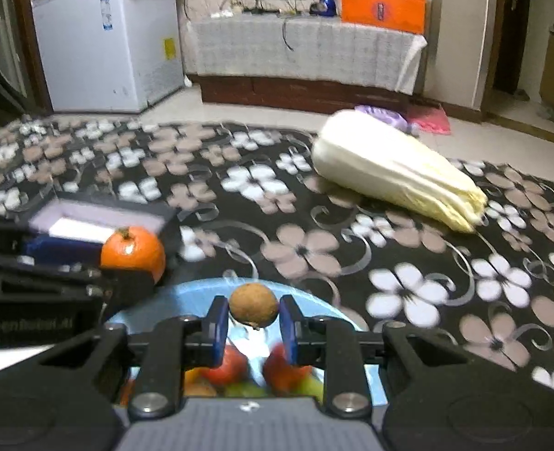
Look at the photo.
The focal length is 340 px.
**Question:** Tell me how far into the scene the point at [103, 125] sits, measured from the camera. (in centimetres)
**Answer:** 57.1 cm.

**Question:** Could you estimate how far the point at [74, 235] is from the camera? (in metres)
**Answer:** 0.329 m, roughly.

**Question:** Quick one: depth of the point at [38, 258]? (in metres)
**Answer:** It's 0.159 m away.

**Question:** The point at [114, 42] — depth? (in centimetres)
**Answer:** I'd say 152.9 cm.

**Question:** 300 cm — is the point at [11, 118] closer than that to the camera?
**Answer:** Yes.

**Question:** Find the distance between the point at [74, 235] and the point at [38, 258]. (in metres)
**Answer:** Approximately 0.191 m.

